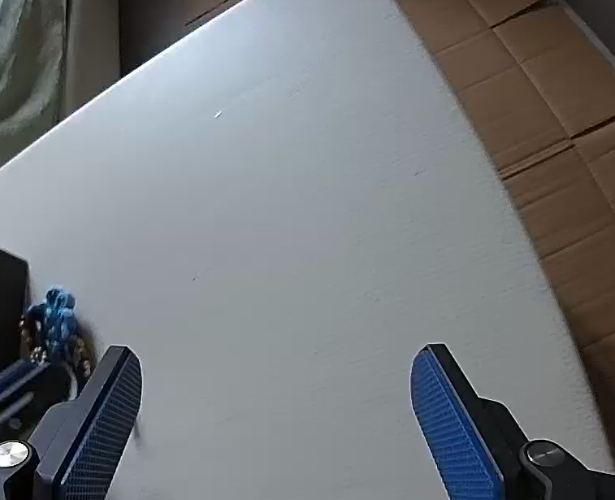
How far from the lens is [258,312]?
0.218 m

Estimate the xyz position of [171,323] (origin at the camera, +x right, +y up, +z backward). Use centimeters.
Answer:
(-6.6, -3.7, -23.7)

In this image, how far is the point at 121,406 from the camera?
9.5cm

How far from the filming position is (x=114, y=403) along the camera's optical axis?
0.302ft

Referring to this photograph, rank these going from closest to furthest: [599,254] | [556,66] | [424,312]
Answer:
1. [424,312]
2. [599,254]
3. [556,66]

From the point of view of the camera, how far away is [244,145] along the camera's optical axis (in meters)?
0.255

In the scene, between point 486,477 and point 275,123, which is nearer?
point 486,477

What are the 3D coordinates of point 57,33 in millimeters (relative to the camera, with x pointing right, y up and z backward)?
(-442, 384, -752)

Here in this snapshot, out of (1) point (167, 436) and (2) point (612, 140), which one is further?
(2) point (612, 140)

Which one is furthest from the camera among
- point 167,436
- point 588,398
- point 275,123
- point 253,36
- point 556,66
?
point 556,66

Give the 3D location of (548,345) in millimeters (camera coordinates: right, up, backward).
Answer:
(85, -34, -160)

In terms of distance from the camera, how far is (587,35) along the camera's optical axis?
0.650 metres

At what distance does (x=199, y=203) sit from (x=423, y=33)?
26.88 inches

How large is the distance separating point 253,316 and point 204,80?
0.509ft

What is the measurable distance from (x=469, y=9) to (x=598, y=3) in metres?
0.243

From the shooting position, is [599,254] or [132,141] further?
[599,254]

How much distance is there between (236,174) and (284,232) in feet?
0.152

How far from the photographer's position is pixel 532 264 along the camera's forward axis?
172 millimetres

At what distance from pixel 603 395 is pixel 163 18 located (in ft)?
3.997

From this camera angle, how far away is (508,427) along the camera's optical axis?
0.269ft

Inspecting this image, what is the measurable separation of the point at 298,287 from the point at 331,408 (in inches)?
2.12

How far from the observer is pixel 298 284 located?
214 millimetres

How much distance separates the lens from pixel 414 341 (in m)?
0.184
